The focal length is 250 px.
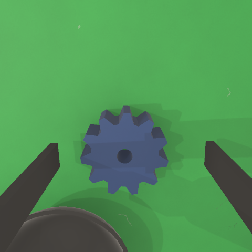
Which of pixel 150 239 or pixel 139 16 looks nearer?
pixel 139 16

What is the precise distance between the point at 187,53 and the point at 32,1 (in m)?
0.099

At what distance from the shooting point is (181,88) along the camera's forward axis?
164 millimetres

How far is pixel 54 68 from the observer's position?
0.159m

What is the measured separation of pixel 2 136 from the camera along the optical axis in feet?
0.563

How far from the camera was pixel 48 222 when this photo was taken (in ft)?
0.614

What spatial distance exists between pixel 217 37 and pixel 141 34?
0.048m

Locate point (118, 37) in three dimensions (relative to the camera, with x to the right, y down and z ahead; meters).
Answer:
(-0.005, -0.055, 0.154)

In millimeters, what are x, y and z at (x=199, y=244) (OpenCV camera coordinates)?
(59, 96, 200)

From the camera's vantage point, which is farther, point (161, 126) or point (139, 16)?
point (161, 126)

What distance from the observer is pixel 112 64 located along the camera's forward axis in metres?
0.159

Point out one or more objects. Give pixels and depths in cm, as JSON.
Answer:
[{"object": "gear", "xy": [124, 162], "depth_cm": 15.6}]

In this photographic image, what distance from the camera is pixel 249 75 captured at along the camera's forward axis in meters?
0.162

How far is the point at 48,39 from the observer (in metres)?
0.154

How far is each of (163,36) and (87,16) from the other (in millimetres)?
48

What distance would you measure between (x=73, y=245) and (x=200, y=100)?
14.5cm

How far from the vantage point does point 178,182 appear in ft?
0.603
